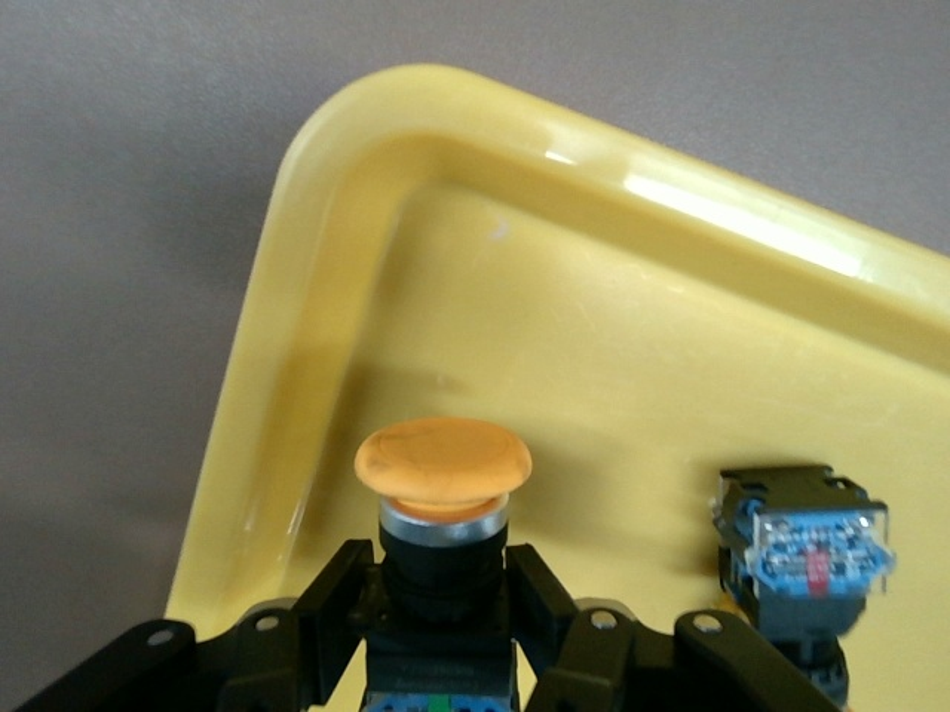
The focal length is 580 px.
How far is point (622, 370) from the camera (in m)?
0.17
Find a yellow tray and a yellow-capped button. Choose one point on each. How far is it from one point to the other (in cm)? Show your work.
Yellow tray: pixel (310, 267), depth ≈ 14.1 cm
Yellow-capped button: pixel (441, 472), depth ≈ 12.1 cm
Difference across the image ≈ 5.7 cm
Depth difference = 14.1 - 12.1 = 2.0 cm
Straight-line distance = sqrt(difference across the image^2 + depth difference^2) = sqrt(5.7^2 + 2.0^2) = 6.0 cm
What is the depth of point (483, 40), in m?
0.15
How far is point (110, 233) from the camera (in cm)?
16.8
